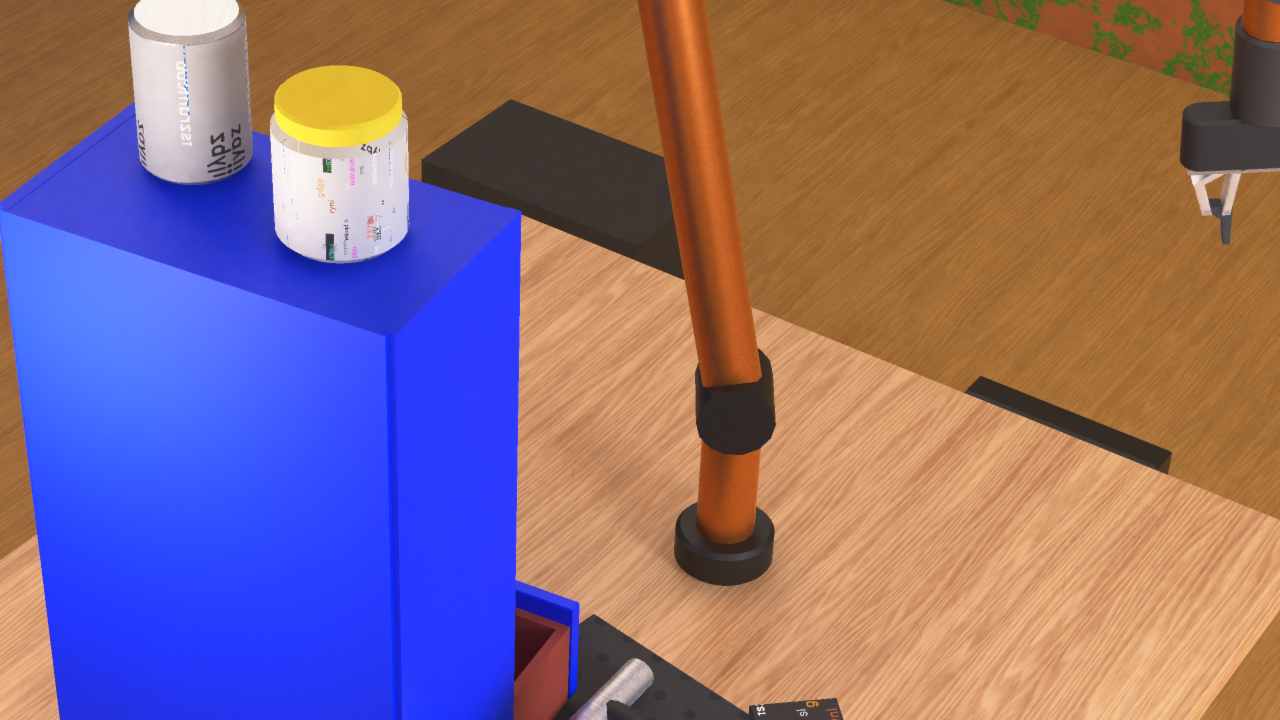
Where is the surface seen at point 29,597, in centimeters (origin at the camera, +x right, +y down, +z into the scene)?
(-51.1, 19.9, 219.7)

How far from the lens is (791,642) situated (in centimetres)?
218.8

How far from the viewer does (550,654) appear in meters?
2.038

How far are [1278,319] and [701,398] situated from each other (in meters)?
2.372

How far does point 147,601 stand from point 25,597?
422 mm

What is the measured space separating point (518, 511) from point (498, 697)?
0.416 meters

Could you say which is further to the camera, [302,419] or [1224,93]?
[1224,93]

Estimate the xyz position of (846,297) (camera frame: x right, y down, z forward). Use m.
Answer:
(0.339, -0.102, 4.300)

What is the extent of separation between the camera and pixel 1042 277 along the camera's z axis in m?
4.372

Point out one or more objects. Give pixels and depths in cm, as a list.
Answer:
- can (191, 89): 166.0 cm

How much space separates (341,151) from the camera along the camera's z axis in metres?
1.588

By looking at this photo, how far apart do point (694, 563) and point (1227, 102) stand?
593 mm

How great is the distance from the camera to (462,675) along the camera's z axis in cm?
183.7

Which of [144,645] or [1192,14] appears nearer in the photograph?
[144,645]

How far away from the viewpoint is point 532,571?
224.9 cm

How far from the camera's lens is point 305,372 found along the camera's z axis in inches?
63.92

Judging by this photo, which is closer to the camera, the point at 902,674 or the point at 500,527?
the point at 500,527

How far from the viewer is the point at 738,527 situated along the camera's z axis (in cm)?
222.7
